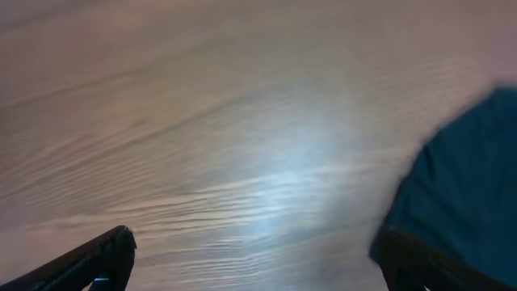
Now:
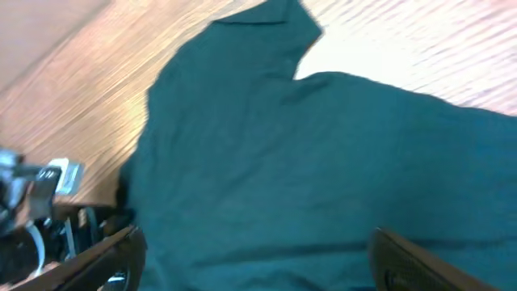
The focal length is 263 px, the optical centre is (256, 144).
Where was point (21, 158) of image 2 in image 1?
out of view
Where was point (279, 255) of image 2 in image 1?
out of view
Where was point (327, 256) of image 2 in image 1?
out of view
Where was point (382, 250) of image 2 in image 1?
on the gripper
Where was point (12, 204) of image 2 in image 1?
out of view
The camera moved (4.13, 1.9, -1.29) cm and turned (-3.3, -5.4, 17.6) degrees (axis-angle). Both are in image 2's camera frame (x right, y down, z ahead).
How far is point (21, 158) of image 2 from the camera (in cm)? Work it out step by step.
Match in image 1: out of view, so can't triangulate
Depth by eye ≈ 52.2 cm
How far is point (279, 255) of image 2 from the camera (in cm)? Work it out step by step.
Match in image 1: out of view, so can't triangulate
Depth by eye ≈ 33.5 cm
